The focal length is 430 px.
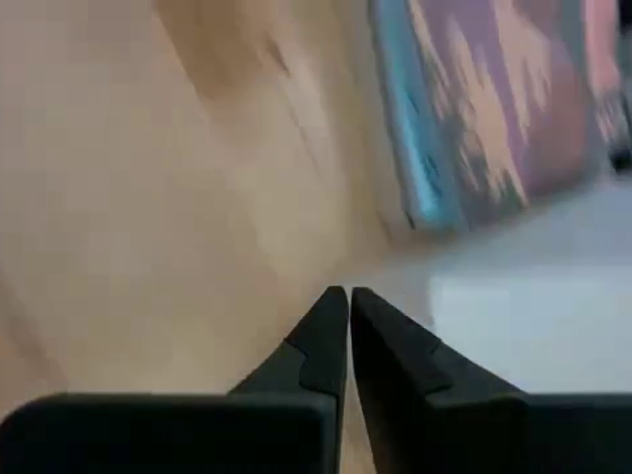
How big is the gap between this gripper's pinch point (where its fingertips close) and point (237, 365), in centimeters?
8.1

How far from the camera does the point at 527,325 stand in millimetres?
289

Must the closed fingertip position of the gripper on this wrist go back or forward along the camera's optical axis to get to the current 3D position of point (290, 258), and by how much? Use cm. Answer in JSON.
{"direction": "forward", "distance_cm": 7.7}

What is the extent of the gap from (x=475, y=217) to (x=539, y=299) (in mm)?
131

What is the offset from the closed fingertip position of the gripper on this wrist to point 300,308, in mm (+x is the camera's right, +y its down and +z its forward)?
(-18, 13, 79)

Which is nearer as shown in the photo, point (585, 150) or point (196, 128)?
point (196, 128)

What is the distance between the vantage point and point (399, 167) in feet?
0.665

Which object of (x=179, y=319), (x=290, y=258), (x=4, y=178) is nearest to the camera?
(x=4, y=178)

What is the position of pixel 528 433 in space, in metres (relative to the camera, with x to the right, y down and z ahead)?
(0.017, 0.016, 0.034)

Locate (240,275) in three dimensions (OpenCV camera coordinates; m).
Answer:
(-0.031, 0.016, 0.173)

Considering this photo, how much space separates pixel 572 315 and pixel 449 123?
0.215 m

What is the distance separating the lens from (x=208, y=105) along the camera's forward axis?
16.8 cm

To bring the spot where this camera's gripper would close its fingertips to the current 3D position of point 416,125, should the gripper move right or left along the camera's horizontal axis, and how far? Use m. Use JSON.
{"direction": "right", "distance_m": 0.035}

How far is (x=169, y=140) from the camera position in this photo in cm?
15.9

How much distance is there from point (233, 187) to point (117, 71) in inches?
2.28

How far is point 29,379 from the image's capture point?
13.2cm

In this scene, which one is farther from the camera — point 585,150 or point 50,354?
point 585,150

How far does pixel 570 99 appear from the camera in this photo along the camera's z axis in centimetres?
27.3

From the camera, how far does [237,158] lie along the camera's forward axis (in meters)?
0.175

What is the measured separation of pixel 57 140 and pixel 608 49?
35.7 cm

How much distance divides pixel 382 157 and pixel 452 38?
6.6cm

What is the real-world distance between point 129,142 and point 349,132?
102 mm

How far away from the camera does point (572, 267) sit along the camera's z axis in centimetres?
32.8

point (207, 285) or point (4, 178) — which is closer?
point (4, 178)

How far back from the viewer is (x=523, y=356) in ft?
0.934

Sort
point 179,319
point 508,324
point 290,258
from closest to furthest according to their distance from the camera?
point 179,319 < point 290,258 < point 508,324

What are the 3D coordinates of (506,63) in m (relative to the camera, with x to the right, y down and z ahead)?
(0.104, -0.095, 0.231)
